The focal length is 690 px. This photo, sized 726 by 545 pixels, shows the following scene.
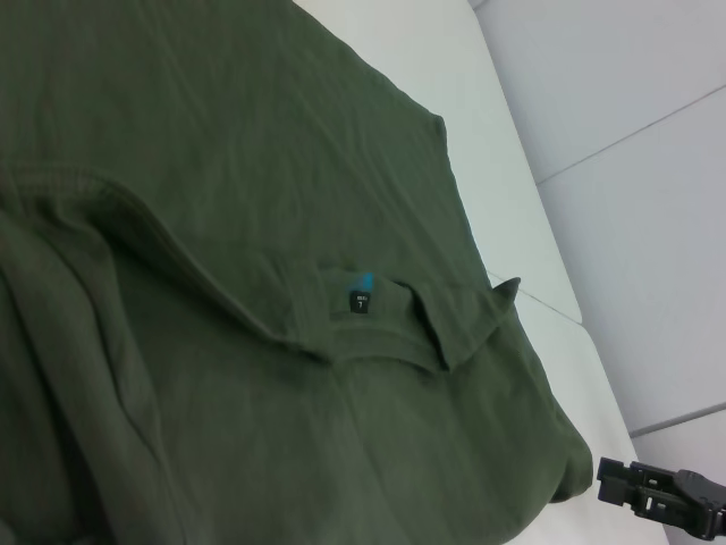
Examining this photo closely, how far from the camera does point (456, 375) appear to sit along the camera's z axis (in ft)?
1.683

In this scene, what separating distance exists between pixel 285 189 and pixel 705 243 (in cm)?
64.9

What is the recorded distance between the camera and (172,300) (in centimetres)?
31.0

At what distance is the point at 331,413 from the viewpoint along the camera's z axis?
370 mm

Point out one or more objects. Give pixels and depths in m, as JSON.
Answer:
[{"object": "label", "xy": [360, 298], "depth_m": 0.442}]

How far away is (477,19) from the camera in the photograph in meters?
1.120

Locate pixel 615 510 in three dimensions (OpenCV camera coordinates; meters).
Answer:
(0.254, 0.228, 0.683)

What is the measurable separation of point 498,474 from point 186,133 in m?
0.317

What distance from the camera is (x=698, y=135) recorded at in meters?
0.899

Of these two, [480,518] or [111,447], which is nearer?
[111,447]

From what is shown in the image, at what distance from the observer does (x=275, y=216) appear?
0.407 metres

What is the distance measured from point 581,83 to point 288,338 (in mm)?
806

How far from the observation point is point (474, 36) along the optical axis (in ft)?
3.464

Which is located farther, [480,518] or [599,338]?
[599,338]

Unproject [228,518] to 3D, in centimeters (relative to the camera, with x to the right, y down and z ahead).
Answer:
(-5.1, 9.8, 28.2)

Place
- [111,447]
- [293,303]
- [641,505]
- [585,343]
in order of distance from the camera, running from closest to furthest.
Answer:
[111,447], [293,303], [641,505], [585,343]

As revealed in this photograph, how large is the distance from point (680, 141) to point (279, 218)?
0.701 meters

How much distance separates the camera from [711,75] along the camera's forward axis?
35.56 inches
